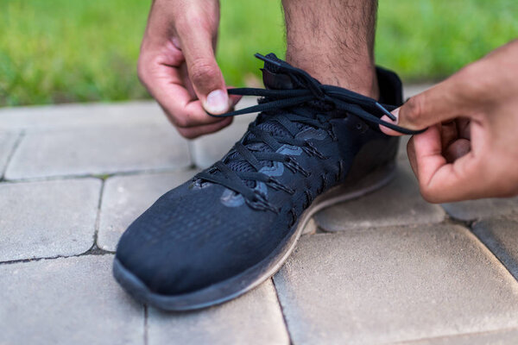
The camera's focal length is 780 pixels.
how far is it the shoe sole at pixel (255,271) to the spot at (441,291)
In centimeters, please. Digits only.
14

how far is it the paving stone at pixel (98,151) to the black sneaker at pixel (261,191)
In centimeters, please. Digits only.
25

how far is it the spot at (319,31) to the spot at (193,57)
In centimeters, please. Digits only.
11

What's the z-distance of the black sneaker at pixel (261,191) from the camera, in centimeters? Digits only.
60

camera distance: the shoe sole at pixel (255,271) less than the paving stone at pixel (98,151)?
yes

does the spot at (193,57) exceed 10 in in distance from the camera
yes

